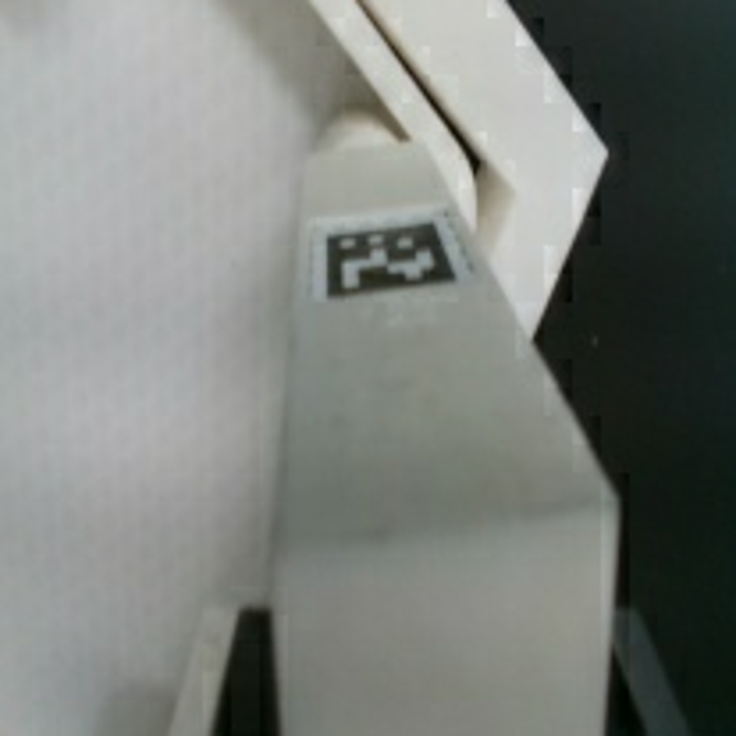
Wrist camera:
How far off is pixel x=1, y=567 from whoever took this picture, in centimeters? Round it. Its depth is about 18 cm.
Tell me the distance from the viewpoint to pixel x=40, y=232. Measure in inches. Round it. About 7 in from the camera.
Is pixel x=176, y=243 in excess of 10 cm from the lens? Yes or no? yes
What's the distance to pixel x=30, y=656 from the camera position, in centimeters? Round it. Its depth is about 19 cm.
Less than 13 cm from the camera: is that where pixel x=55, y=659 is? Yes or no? no
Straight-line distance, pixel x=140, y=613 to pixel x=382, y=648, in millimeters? 155 mm
